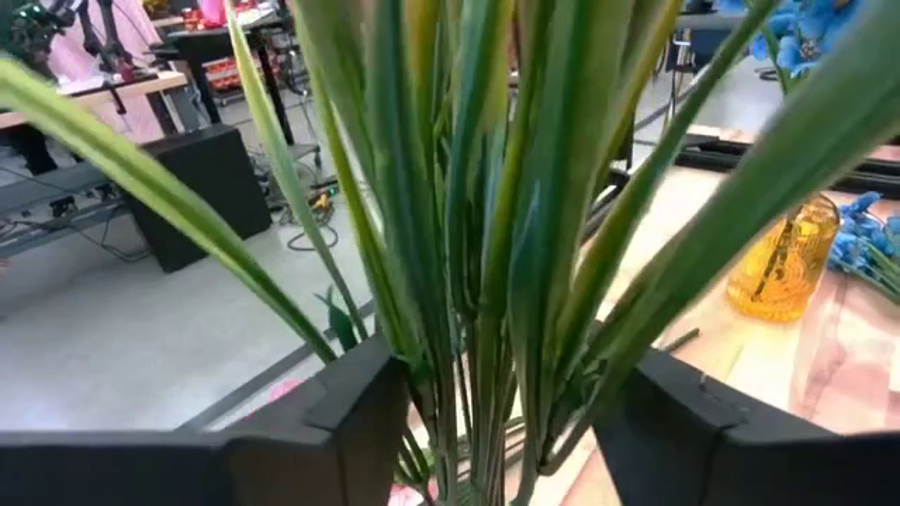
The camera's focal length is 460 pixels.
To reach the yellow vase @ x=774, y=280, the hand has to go right.
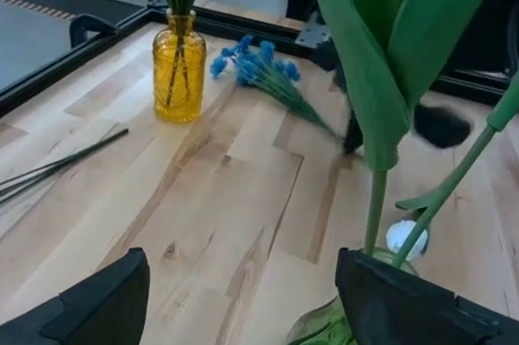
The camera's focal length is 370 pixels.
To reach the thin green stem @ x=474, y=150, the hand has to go right.
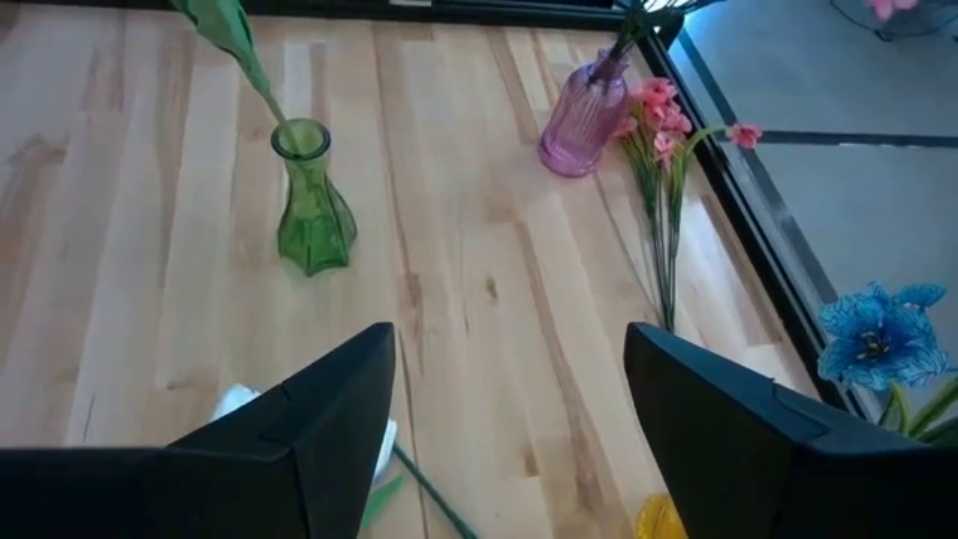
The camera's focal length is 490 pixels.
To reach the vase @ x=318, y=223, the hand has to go left.
